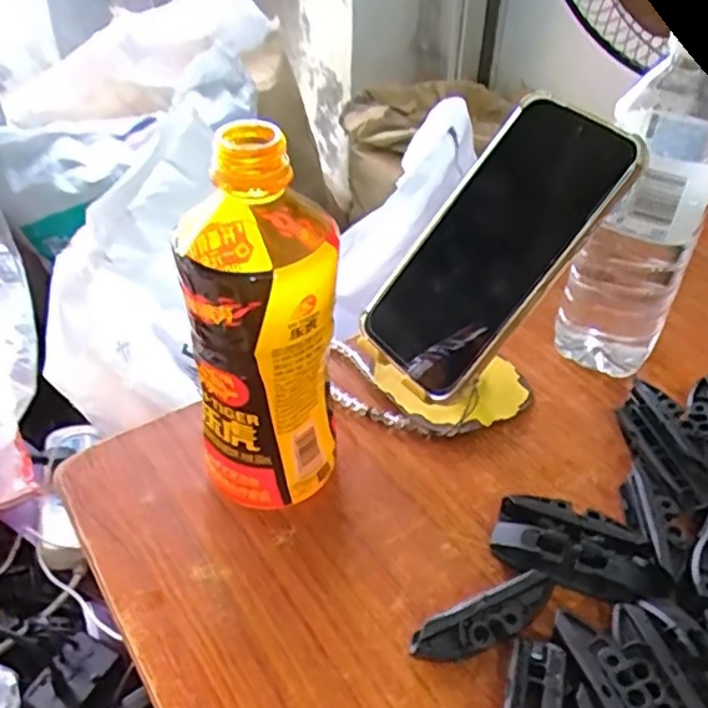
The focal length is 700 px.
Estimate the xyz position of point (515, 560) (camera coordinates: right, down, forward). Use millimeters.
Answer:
(78, 100, 339)

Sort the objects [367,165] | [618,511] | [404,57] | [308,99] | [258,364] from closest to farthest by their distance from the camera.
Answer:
[258,364], [618,511], [367,165], [404,57], [308,99]

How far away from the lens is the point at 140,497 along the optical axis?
1.219 ft

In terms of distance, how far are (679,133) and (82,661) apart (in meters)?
0.597

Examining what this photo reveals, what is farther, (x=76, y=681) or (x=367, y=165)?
(x=367, y=165)

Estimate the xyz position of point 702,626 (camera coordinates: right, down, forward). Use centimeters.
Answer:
(15.2, 11.9, 30.5)

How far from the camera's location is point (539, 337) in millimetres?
487

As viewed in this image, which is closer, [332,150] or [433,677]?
[433,677]

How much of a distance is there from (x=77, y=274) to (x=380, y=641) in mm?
451

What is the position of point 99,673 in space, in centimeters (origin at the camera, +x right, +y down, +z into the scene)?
(-21.1, 26.5, 57.8)

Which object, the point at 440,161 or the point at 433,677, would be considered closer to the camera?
the point at 433,677

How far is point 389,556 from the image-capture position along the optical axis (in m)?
0.350

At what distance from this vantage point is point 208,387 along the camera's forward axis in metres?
0.330

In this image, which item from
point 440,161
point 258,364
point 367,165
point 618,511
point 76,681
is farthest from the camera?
point 367,165

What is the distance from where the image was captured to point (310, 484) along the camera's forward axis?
0.365 m

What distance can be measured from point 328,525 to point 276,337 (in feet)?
0.391

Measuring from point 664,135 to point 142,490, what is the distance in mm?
365

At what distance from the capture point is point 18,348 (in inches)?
29.40

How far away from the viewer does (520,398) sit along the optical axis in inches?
16.93

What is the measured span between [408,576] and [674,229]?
0.762 feet

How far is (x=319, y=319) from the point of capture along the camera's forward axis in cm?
30.1

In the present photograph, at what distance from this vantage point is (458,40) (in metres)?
1.336

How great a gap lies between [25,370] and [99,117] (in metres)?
0.492
